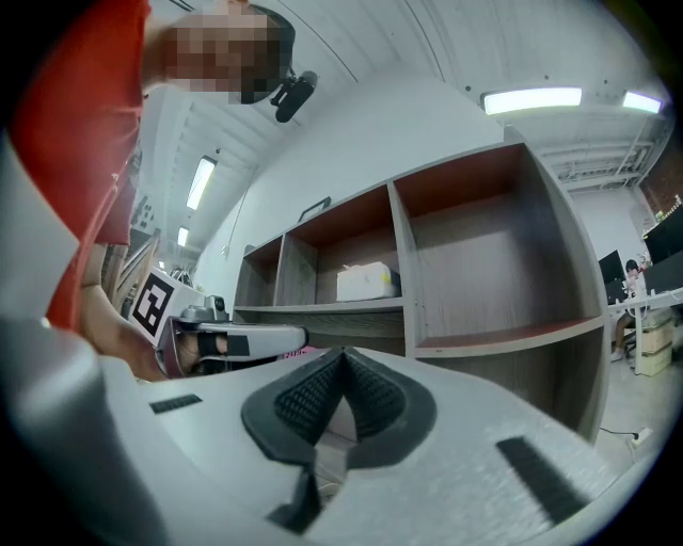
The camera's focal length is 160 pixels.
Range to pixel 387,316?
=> About 12.6 in.
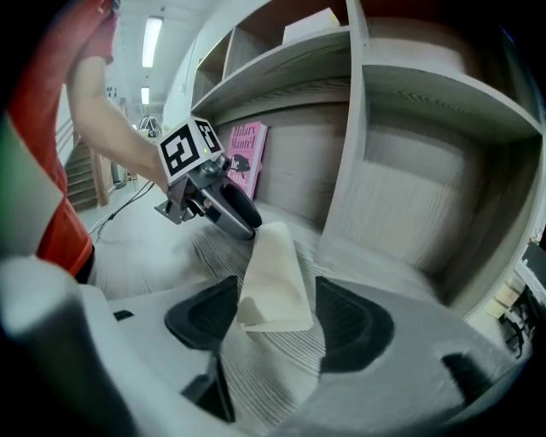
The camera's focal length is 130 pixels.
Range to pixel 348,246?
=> About 9.3 in.
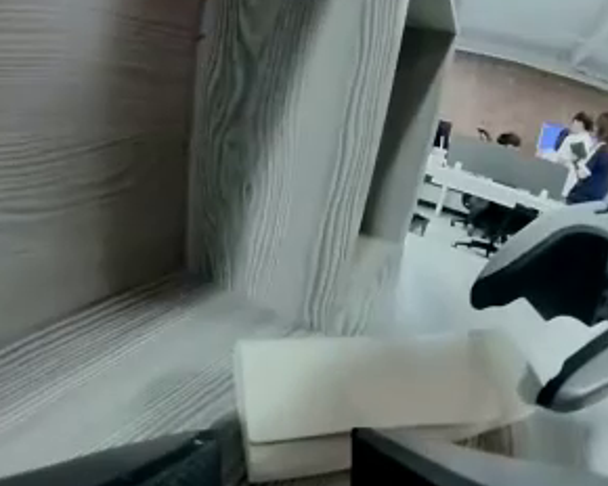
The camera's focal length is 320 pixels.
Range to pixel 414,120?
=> About 14.4 in.
